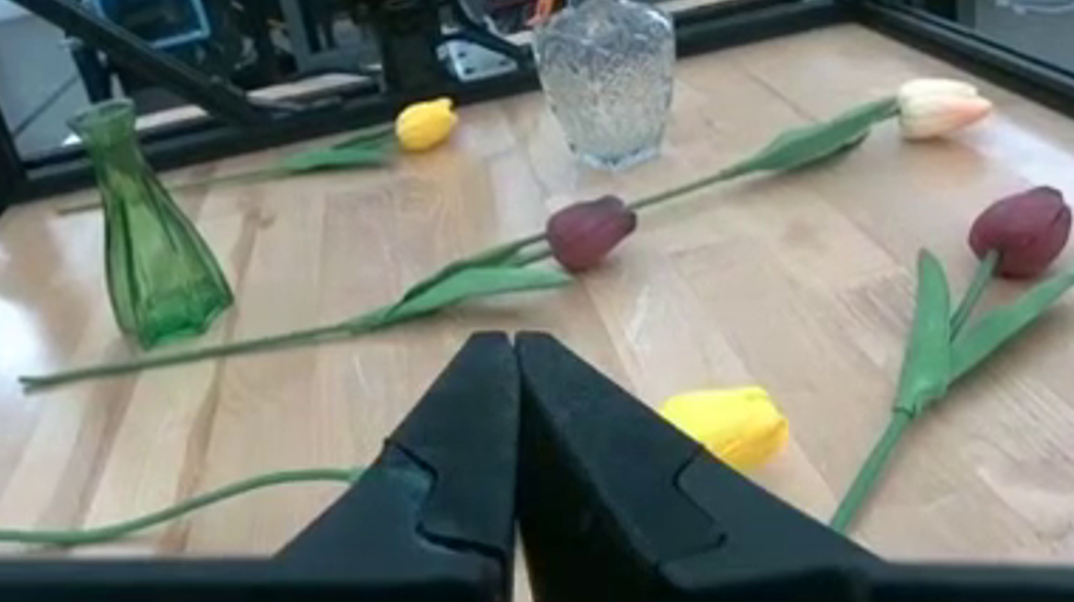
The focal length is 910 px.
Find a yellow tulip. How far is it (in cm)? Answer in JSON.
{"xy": [730, 416], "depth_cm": 30.6}
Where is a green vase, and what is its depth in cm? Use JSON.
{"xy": [165, 284], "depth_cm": 49.8}
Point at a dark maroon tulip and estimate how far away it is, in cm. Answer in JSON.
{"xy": [1027, 221], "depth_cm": 38.7}
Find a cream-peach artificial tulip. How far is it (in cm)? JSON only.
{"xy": [945, 105], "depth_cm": 51.6}
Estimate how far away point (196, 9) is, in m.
2.69
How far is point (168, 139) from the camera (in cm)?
78.5
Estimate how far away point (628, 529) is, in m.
0.06
